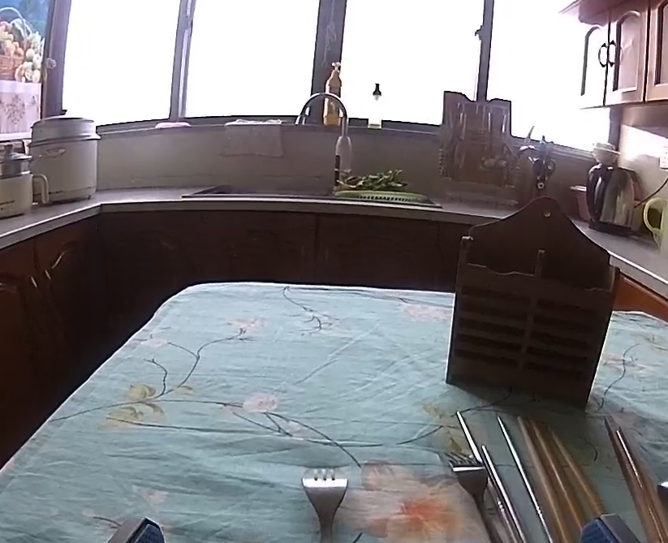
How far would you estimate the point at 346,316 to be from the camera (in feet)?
2.206

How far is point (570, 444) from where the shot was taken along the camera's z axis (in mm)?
389

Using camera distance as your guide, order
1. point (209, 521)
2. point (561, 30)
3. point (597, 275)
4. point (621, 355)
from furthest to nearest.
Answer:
point (561, 30) > point (621, 355) > point (597, 275) > point (209, 521)

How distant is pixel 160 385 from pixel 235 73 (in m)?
1.949

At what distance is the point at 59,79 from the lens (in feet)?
7.234

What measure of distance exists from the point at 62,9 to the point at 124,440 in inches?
105.55

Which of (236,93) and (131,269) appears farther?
(236,93)

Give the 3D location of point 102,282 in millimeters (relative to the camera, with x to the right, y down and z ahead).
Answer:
(-793, 8, 1607)

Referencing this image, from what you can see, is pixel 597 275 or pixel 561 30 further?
pixel 561 30

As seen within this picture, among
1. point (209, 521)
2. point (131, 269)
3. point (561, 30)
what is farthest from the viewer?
point (561, 30)

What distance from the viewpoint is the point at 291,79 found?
207.7cm

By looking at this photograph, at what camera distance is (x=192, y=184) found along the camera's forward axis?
2.096m

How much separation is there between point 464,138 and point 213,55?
116.6 centimetres

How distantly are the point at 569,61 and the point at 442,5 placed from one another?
0.616m

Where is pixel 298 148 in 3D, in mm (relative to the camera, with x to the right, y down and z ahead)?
(-148, -503, 2010)

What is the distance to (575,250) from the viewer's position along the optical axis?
49.1cm

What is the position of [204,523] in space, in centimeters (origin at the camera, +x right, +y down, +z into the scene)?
(-8.6, 15.5, 28.3)

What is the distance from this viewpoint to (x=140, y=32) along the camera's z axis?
2.134 metres

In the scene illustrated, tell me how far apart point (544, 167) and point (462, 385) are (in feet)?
5.375

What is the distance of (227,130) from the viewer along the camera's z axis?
2028 mm

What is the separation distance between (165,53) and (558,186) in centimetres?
185.8

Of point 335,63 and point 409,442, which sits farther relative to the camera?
point 335,63

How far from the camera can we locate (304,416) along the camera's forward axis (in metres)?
0.418
